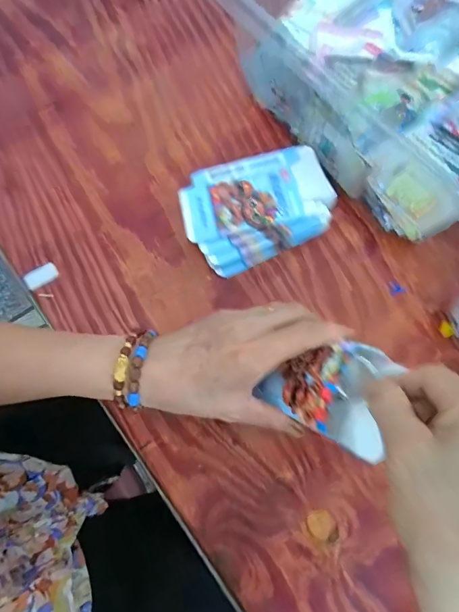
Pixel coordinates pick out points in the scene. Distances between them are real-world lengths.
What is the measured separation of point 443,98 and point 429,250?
5.76 inches

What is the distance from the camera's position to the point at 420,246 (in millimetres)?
410

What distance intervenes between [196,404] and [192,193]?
0.752 ft

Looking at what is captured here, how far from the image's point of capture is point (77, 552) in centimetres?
35.8

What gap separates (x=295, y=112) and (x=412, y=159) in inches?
5.12

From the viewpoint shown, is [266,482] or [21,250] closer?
[266,482]

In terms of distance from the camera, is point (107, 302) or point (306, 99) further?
point (107, 302)

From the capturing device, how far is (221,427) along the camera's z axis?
0.352m

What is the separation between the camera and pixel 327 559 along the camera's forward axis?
0.321 m

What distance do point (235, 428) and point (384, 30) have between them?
41.3 centimetres

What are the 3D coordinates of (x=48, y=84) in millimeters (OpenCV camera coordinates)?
(-222, -271, 464)

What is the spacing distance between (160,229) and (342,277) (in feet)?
0.660

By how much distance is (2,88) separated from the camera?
47.3cm

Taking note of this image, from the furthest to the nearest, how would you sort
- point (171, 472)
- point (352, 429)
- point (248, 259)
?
1. point (248, 259)
2. point (171, 472)
3. point (352, 429)

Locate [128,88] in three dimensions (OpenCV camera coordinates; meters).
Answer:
(-0.118, -0.253, 0.441)

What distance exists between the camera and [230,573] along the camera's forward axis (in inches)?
12.57

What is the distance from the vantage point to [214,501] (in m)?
0.336

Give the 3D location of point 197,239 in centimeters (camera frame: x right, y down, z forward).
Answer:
(-3.3, -6.8, 38.6)

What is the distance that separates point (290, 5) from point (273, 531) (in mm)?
527

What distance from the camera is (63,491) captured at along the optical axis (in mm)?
372

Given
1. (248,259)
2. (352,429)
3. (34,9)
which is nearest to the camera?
(352,429)

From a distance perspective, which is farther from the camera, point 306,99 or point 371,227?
point 371,227

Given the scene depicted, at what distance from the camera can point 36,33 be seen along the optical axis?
47.6cm
